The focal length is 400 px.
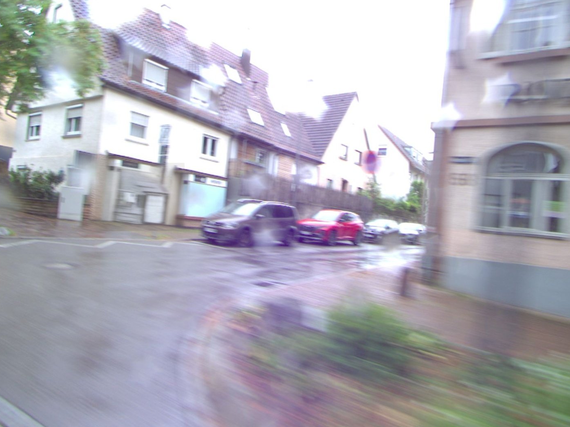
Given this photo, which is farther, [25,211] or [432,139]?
[25,211]

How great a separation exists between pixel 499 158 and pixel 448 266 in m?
2.39

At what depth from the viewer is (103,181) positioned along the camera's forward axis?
16.5 m

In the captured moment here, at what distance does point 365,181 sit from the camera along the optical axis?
1488 inches

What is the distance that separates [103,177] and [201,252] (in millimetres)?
7729

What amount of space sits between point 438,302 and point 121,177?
13710 mm

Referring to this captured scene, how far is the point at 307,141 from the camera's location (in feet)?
97.8

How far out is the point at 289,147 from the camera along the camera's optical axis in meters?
26.5

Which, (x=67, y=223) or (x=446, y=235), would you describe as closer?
(x=446, y=235)

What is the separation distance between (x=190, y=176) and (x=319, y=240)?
6959 millimetres

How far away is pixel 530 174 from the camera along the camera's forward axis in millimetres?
2690

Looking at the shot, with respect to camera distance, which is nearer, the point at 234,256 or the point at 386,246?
the point at 234,256

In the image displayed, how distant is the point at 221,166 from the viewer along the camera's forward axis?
71.4 feet

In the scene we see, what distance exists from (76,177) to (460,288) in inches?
627

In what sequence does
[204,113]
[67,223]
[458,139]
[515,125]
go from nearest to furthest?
[515,125] → [458,139] → [67,223] → [204,113]

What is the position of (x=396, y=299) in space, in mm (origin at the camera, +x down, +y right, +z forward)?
(1479, 1991, 7212)

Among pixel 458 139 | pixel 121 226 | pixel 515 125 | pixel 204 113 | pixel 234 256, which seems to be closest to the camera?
pixel 515 125

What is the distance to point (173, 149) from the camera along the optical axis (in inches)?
757

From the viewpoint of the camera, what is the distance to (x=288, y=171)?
26348 mm

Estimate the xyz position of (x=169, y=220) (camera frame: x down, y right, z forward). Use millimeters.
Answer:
(314, -5685, 19761)

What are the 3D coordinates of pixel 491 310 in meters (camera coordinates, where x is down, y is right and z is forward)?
(1.66, 3.65, 7.12)

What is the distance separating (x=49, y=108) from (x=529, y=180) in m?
21.8

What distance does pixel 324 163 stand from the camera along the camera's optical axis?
1147 inches
